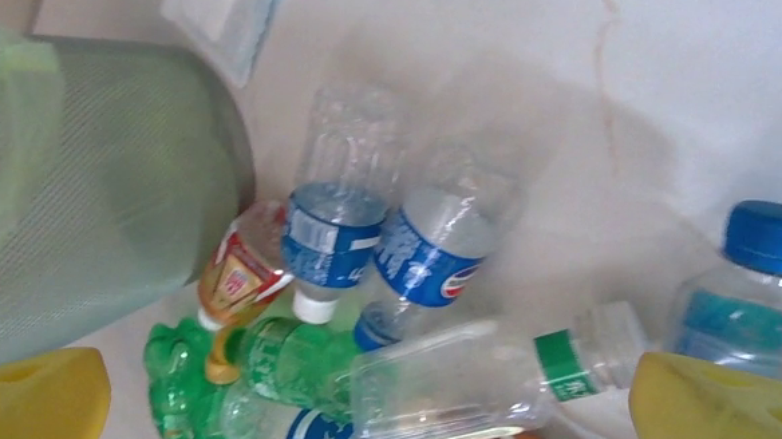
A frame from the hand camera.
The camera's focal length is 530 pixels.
Q: If the blue-capped bottle at (462, 198) and the green bottle at (176, 349) were lined up directly in front of the lens without changing how far each is from it, which would be at least partly hidden, the green bottle at (176, 349) or the blue-capped bottle at (462, 198)?
A: the green bottle
Q: A bar sliding in from the right side of the image would reach which one last, the blue cap at (759, 232) or the blue-capped bottle at (462, 198)?
A: the blue-capped bottle
Q: Dragging both straight at the camera, does the green bottle at (176, 349) reach it before the blue cap at (759, 232)?
A: no
Q: Reading the picture as a north-up map, is the blue-capped bottle at (462, 198) further north than the green bottle at (176, 349)?
A: yes
Q: Suppose the blue-capped bottle at (462, 198) were carried across to the other side of the gripper. Would the gripper then be to the left of it, as the camera sees it?
A: no
Q: Is the blue cap at (759, 232)'s center x pixel coordinate less than the green bottle at (176, 349)'s?
A: no
